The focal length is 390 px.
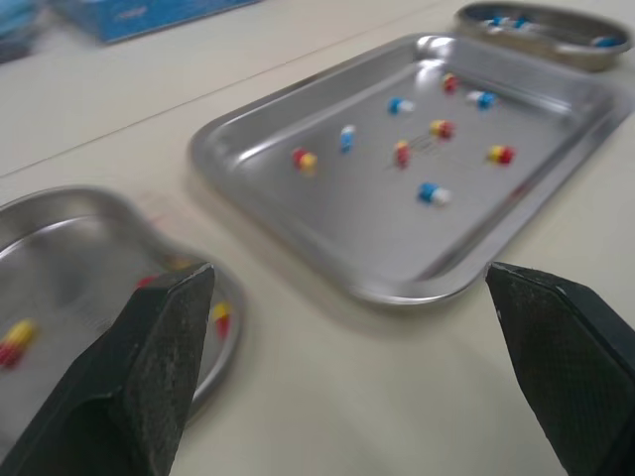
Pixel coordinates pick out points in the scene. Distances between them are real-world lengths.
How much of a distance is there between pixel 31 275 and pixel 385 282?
0.182m

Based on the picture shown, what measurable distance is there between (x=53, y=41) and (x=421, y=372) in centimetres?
54.3

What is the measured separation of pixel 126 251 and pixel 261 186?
9.1 centimetres

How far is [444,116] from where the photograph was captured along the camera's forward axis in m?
0.325

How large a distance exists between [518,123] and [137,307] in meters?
0.331

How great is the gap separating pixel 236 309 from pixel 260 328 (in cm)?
1.4

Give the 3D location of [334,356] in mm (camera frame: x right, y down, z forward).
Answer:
(7, 51, 171)

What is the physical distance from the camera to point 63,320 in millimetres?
184

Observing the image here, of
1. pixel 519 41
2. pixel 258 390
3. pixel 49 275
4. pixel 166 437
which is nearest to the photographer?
pixel 166 437

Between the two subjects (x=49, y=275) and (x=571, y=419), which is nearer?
(x=571, y=419)

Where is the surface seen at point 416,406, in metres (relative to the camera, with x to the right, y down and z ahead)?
(0.039, 0.067, 0.156)

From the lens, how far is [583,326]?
6.7cm

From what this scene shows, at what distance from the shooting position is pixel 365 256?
213 mm

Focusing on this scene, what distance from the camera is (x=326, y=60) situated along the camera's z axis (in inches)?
15.96

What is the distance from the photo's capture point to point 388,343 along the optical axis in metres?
0.176

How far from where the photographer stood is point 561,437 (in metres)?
0.072

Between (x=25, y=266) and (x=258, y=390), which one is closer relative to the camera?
(x=258, y=390)

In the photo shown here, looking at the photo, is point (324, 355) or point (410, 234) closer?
point (324, 355)

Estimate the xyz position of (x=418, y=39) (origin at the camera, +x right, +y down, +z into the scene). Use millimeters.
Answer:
(98, -200, 390)

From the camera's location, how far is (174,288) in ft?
0.251

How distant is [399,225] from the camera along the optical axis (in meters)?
0.233

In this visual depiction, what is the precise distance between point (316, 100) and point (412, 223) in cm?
15.1

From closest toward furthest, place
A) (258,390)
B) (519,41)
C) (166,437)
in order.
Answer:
(166,437), (258,390), (519,41)
